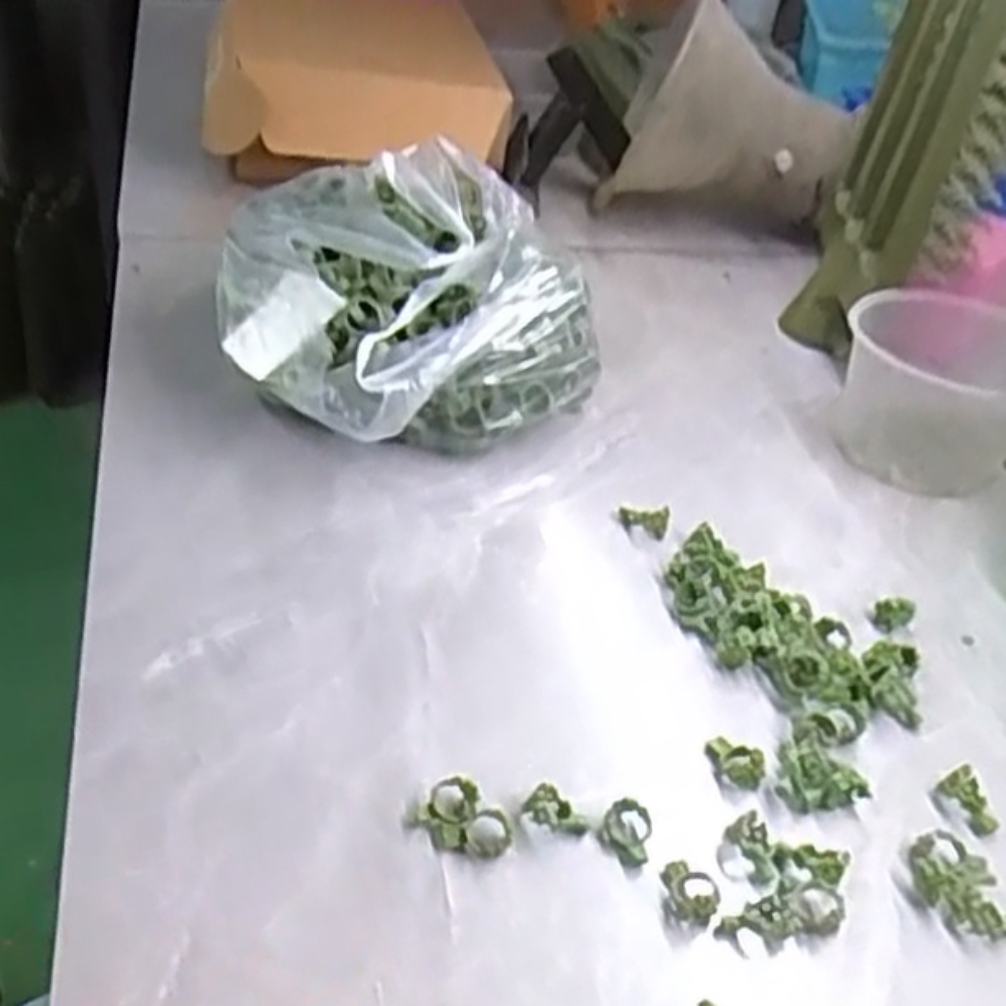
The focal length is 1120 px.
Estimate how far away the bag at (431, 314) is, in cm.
76.9
